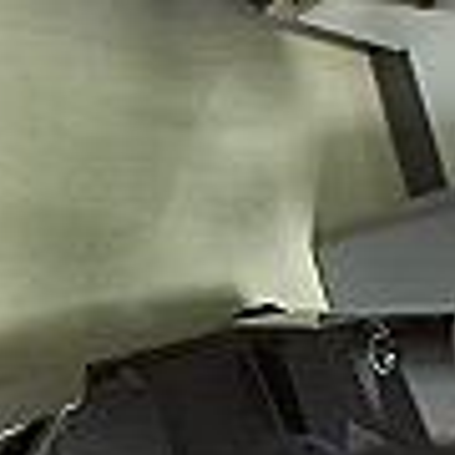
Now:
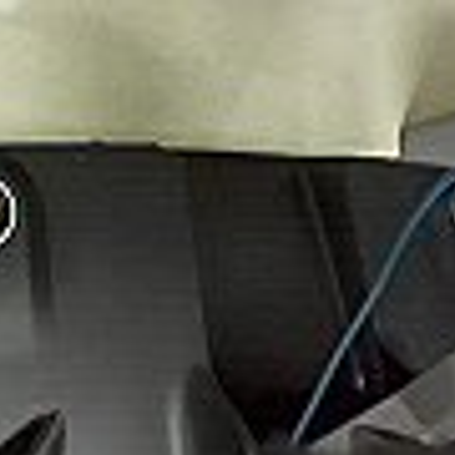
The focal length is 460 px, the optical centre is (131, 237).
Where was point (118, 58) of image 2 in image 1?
[67, 239]
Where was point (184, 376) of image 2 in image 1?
out of view
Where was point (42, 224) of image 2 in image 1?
out of view
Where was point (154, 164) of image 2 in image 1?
[132, 408]
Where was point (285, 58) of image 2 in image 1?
[208, 203]
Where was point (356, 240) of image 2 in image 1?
[302, 415]
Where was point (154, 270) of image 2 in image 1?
out of view
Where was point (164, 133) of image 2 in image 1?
[116, 298]
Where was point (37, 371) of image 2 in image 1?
out of view
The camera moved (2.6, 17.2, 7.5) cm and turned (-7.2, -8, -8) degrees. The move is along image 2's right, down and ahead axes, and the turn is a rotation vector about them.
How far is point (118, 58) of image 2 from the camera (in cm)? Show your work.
Match in image 1: (67, 239)
Lens distortion: small
With the camera's turn undone = (67, 239) rotated by (7.2, 8, 8) degrees = (136, 177)
Parallax in y = 177 − 58 = 119 px
Pixels from centre = 177 − 237 = -60 px
Depth = (focal length × move down − pixels from centre × move ahead) / parallax = (460 × 17.2 − (-60) × 7.5) / 119 = (7912 − (-450)) / 119 = 8362 / 119 = 70.3 cm
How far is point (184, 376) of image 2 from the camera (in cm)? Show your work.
Match in image 1: out of view, so can't triangulate
Estimated depth ≈ 35.3 cm
